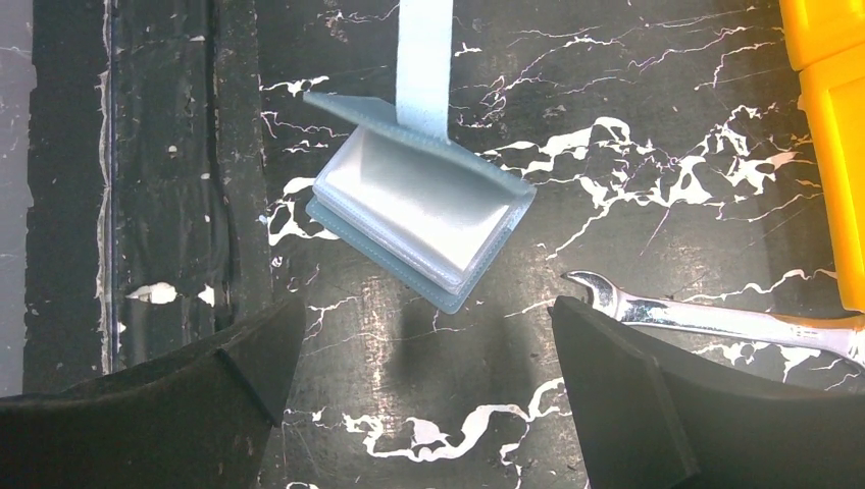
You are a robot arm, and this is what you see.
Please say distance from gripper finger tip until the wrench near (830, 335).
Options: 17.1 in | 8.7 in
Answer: 8.7 in
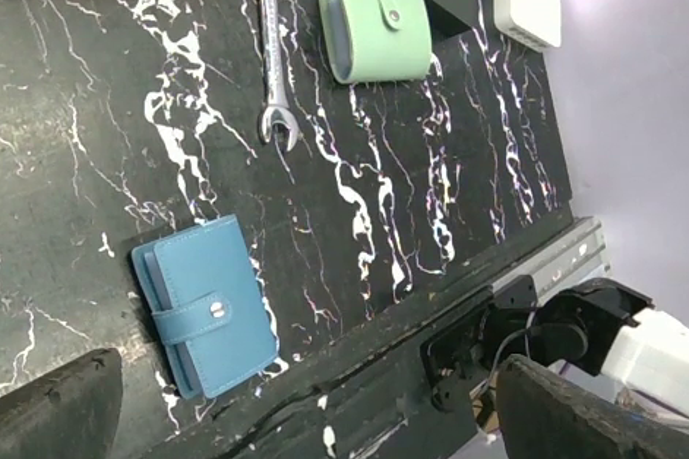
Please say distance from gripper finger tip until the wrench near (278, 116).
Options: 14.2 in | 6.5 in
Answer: 14.2 in
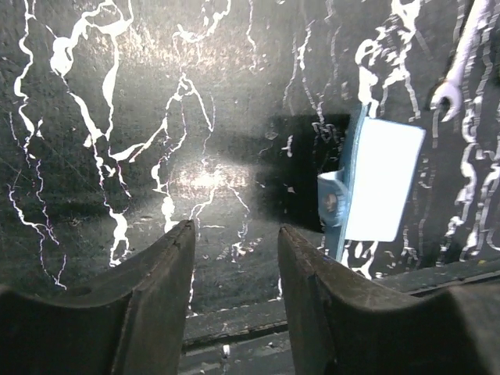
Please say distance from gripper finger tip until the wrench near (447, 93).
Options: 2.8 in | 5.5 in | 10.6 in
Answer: 10.6 in
